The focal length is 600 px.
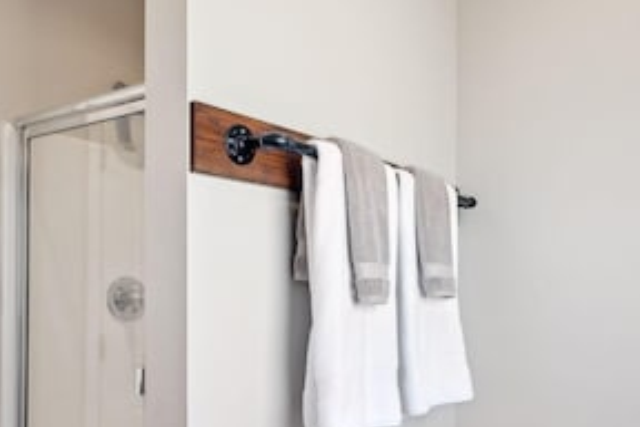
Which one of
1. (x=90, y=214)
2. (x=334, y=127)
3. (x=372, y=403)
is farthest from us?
(x=90, y=214)

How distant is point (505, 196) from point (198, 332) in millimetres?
1171

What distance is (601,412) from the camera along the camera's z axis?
1643mm

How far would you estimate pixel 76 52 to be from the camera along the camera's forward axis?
103 inches

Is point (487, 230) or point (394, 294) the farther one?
point (487, 230)

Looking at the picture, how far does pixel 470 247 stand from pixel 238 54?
3.33ft

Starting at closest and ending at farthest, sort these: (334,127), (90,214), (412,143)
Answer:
(334,127)
(412,143)
(90,214)

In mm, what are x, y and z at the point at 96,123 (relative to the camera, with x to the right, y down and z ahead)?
(-685, -262, 2118)

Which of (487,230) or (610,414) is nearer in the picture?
(610,414)

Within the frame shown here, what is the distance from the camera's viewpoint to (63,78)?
2.56m

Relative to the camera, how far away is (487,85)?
6.66 feet

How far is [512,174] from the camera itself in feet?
6.34

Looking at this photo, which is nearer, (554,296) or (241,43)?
(241,43)

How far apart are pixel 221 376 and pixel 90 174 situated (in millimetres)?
1261

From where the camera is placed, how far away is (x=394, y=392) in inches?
54.8

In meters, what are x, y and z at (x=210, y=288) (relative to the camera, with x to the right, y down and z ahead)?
(-0.20, 0.15, 1.19)

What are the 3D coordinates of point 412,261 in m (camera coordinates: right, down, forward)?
(0.24, 0.13, 1.52)

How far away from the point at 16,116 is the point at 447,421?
184cm

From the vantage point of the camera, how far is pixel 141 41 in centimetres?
290

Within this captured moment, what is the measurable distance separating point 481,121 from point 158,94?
1140mm

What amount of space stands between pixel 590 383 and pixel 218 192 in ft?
4.01

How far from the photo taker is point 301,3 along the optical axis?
150 centimetres

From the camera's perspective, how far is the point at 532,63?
6.35ft
